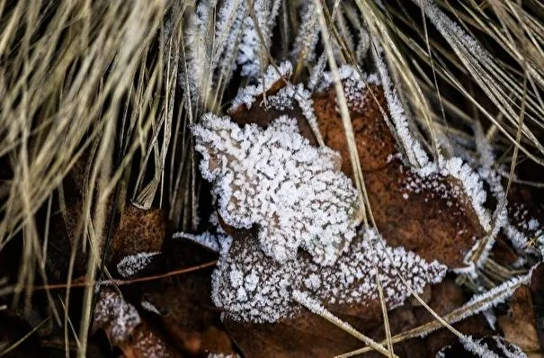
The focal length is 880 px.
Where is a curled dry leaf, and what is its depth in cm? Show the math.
Location: (397, 183)
Edges: (329, 90), (462, 264)
Span in the image = sqrt((462 - 329)^2 + (264 - 90)^2) = 219 px
Physical span: about 7.0 cm
Depth = focal length * physical span / span in the image = 880 * 7.0 / 219 = 28.1 cm
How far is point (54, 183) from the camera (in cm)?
25.8
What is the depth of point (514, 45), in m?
0.277
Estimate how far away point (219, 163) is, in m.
0.272
